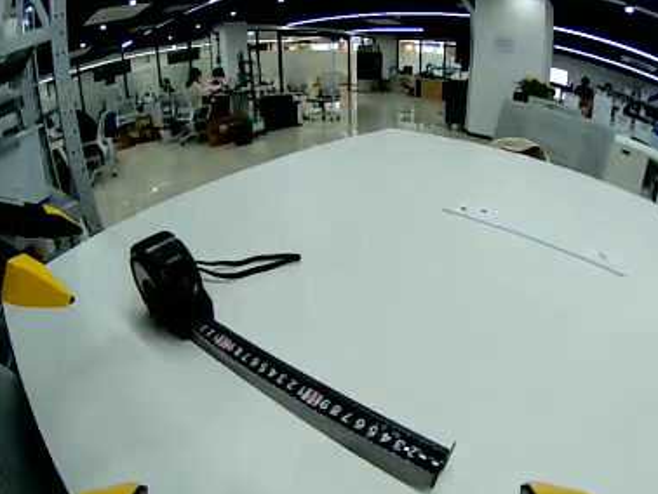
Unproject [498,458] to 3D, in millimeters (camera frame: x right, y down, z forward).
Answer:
(113, 134, 194)

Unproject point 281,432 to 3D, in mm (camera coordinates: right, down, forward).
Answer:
(-33, 124, 224)

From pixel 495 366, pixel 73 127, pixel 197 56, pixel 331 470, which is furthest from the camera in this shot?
pixel 197 56

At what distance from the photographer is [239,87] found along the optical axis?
500.5 centimetres

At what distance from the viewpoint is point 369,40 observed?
6016mm

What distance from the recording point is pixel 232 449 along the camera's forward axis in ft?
0.691

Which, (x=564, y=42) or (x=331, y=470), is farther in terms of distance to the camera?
(x=564, y=42)

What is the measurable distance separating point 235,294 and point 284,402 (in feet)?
0.509

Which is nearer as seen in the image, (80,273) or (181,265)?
(181,265)

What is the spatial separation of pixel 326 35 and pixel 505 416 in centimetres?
692.3

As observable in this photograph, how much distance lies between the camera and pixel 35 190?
89.8 centimetres

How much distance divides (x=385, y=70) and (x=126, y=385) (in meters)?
6.950

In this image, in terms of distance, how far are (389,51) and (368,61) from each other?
492 mm

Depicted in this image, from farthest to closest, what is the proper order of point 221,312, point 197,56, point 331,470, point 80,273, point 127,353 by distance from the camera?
point 197,56 → point 80,273 → point 221,312 → point 127,353 → point 331,470

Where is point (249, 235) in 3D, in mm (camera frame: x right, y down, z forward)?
(-106, -17, 490)

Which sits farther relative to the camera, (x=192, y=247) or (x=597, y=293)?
(x=192, y=247)

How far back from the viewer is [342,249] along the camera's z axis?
1.464 ft

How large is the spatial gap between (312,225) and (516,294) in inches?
11.05

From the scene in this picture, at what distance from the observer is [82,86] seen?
4694 mm

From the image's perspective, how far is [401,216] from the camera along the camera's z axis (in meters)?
0.533

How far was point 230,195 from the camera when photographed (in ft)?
2.119

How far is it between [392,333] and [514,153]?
0.913m

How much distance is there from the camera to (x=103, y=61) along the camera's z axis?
4877 mm
